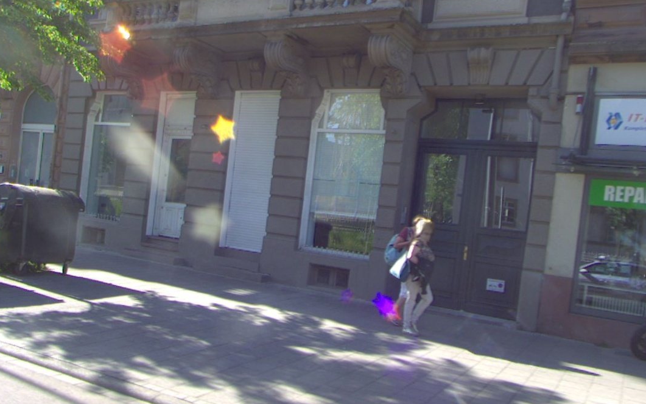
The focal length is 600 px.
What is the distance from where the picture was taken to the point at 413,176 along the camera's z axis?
38.3 ft

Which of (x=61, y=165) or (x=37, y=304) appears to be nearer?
(x=37, y=304)

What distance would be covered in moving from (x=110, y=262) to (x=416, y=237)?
22.9 feet

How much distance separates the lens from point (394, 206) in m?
11.1

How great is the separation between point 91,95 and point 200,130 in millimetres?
3834

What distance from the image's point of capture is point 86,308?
25.1ft

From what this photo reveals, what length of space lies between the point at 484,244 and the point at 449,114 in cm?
349

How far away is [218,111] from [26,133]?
7179 millimetres

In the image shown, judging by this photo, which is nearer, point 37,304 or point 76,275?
point 37,304

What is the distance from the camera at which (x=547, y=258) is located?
986cm

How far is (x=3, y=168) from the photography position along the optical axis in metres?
16.5

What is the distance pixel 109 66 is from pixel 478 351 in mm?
9889

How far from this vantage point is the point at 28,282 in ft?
29.9

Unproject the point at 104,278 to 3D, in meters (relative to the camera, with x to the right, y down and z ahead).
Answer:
(-3.87, 1.29, 10.31)

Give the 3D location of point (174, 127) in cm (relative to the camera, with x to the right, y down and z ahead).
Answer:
(-356, -172, 1419)

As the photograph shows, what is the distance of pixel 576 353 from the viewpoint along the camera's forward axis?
844 centimetres

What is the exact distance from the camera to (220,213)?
12972mm

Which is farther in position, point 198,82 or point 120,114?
point 120,114

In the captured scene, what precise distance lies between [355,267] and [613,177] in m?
4.47

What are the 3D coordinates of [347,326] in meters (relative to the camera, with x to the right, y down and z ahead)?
(0.34, 1.71, 8.53)

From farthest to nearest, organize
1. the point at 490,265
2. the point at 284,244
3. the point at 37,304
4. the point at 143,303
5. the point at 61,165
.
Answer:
the point at 61,165 > the point at 284,244 > the point at 490,265 > the point at 143,303 > the point at 37,304

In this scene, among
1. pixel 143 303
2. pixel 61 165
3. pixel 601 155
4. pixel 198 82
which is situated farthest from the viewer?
pixel 61 165

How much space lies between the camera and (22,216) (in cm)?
930
